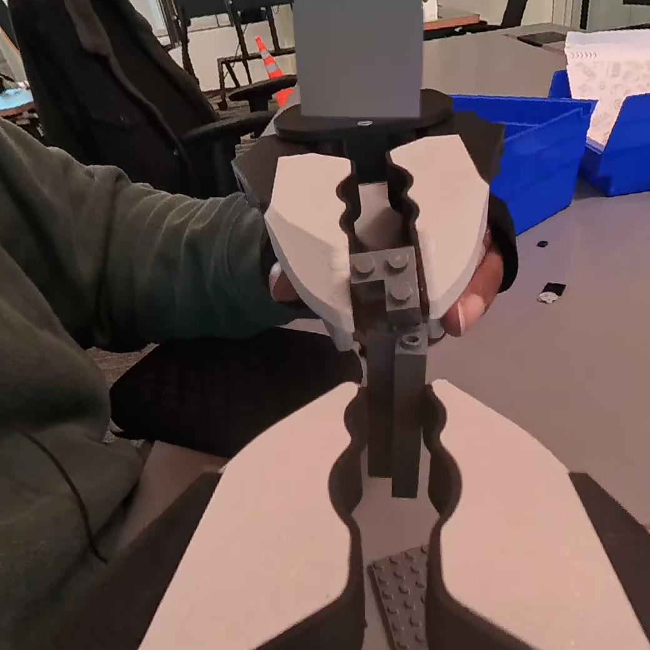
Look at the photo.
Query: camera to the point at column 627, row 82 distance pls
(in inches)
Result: 26 in
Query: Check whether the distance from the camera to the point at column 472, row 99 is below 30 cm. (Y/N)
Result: N
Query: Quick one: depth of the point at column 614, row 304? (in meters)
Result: 0.39 m
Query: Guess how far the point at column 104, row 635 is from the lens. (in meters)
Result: 0.06 m
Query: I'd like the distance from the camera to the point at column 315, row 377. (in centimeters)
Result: 35 cm
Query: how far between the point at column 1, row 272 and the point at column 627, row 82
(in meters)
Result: 0.72 m
